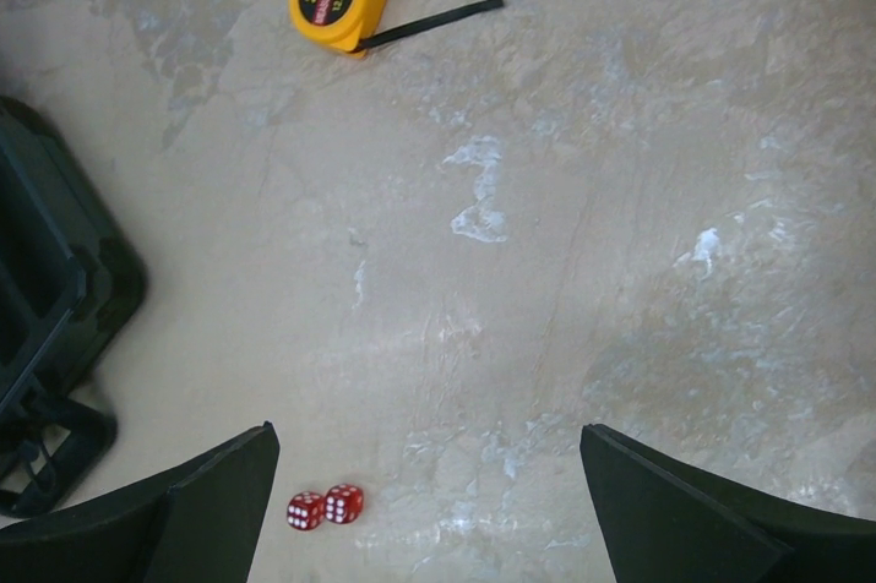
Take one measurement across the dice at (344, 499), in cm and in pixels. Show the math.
Actual size ~ 2.2 cm
Edges: (344, 484), (344, 523)
Size in pixels = 523 - 484 = 39 px
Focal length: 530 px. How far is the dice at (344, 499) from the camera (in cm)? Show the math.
Depth = focal length * actual size / size in pixels = 530 * 2.2 / 39 = 29.9 cm
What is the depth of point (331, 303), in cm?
33.1
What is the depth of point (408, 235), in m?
0.310
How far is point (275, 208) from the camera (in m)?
0.347
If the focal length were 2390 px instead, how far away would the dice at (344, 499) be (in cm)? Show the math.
Depth = focal length * actual size / size in pixels = 2390 * 2.2 / 39 = 134.8 cm
